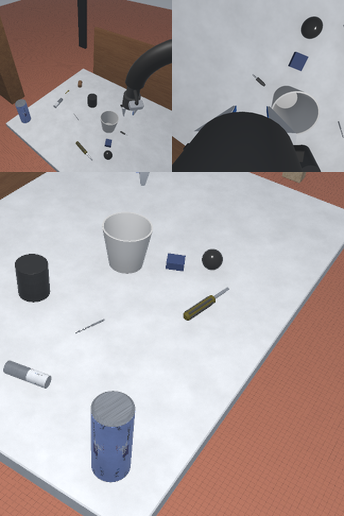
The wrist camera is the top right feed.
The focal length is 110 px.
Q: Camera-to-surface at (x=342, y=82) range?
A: 10.4 inches
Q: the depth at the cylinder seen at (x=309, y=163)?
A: 10.4 inches
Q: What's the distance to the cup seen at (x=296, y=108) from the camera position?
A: 10.5 inches
